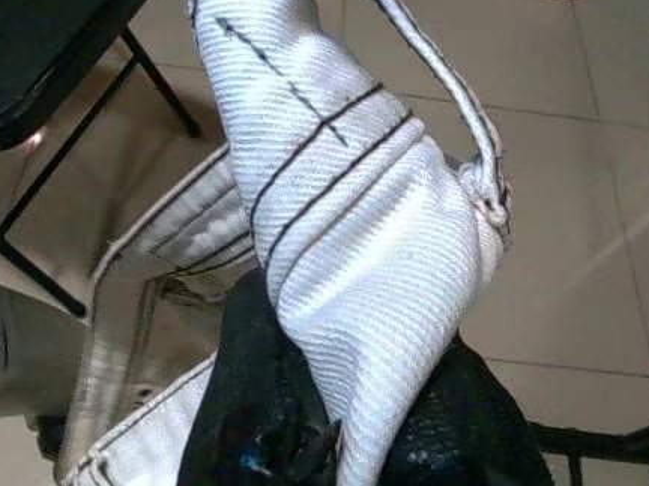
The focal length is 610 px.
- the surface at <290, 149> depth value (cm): 7.5
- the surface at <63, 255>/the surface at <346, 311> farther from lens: surface at <63, 255>
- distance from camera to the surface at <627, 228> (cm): 102.5
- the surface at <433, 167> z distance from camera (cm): 7.1
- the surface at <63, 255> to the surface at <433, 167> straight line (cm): 93.2
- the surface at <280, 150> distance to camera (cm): 7.5
